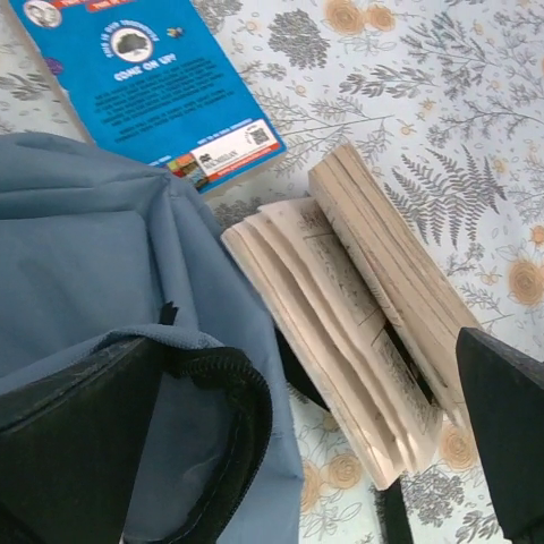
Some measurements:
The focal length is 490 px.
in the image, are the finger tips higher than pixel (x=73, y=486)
Yes.

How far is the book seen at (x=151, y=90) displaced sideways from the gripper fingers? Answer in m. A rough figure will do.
Around 0.13m left.

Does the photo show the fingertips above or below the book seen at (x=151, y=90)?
In the photo, the fingertips are below the book seen at (x=151, y=90).

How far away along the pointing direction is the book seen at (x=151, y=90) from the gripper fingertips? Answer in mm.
Roughly 265mm ahead of the tips.

